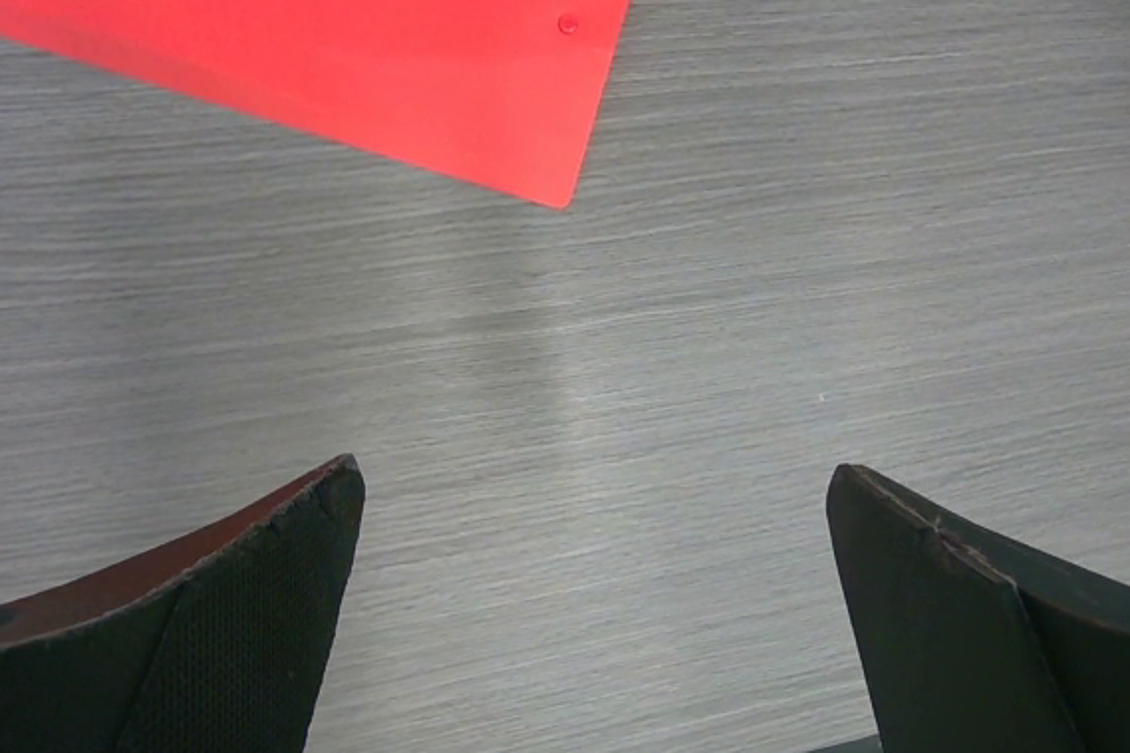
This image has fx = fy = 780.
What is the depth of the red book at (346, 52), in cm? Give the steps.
True size ≈ 22.0 cm
Endpoints: (52, 52), (614, 52)
Apparent size = 614 - 52 = 562 px
Depth = focal length · true size / apparent size = 780 · 22.0 / 562 = 30.5 cm
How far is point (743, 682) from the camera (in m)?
0.373
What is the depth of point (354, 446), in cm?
32.9
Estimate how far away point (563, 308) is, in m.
0.345
